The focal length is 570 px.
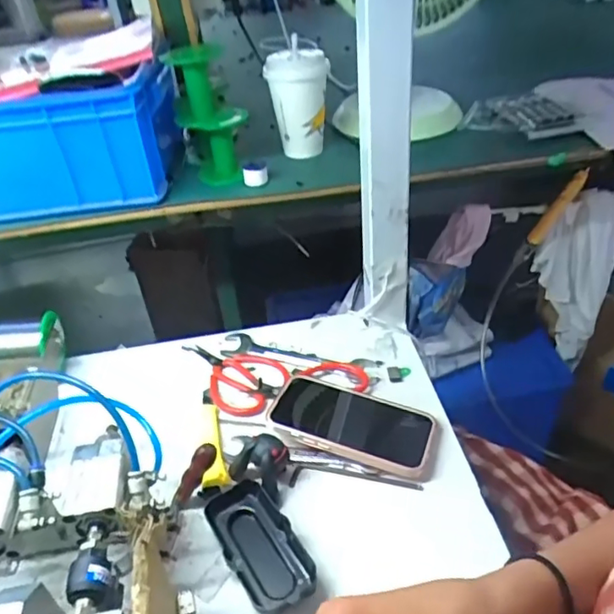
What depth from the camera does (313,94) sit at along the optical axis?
0.681 metres

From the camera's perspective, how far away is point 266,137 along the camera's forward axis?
2.718ft

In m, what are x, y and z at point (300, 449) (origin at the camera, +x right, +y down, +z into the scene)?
(-0.006, 0.131, 0.526)

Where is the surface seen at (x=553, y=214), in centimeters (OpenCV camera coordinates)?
(40.0, -15.0, 93.2)

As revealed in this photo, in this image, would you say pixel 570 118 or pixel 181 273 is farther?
pixel 181 273

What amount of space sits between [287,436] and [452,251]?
1.769 feet

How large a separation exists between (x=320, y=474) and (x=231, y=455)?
8.7cm

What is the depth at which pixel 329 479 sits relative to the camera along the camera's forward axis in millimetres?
508

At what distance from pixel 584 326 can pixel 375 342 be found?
1.773 ft

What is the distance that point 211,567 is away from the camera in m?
0.455

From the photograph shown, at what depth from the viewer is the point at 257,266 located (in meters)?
1.313

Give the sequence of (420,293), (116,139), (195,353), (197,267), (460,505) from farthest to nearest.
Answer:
(197,267) > (420,293) > (195,353) > (116,139) > (460,505)

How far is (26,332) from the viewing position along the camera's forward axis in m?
0.598

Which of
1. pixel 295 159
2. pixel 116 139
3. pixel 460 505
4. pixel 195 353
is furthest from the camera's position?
pixel 295 159

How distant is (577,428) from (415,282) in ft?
1.738

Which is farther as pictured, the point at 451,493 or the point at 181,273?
the point at 181,273

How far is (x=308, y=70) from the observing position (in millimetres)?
672

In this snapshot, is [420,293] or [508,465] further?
[420,293]

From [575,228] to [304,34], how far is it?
71.9 centimetres

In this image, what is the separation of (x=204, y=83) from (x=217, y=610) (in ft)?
1.743

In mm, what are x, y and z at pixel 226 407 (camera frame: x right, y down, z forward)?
(-82, 102, 585)

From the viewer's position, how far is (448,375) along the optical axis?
1.057 m

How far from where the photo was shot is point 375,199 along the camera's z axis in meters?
0.563
